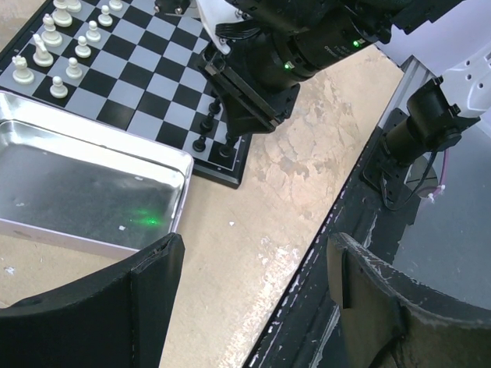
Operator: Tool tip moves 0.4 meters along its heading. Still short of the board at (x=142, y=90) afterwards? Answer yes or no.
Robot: no
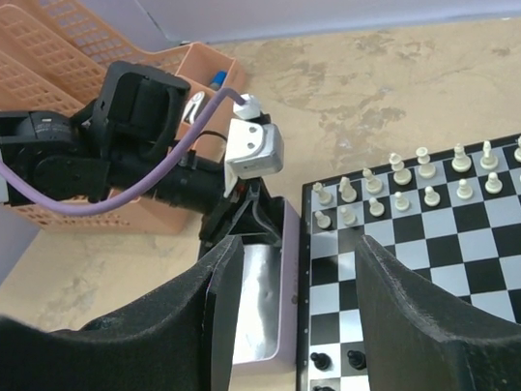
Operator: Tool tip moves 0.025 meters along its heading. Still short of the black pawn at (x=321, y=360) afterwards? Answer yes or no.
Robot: yes
